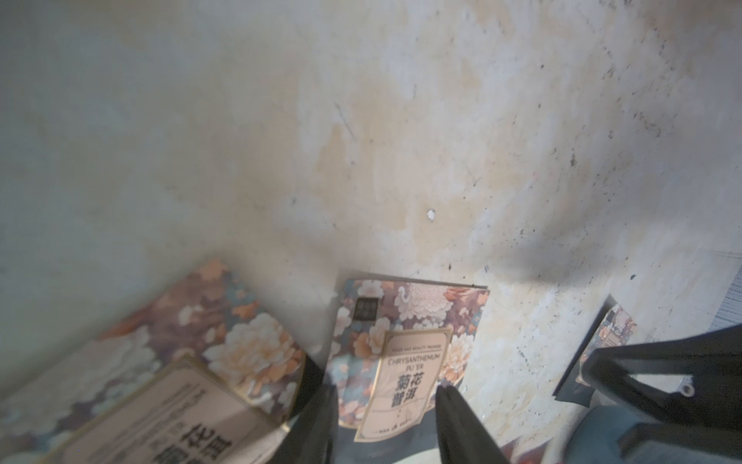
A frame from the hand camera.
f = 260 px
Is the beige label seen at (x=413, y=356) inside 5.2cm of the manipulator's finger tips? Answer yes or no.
Yes
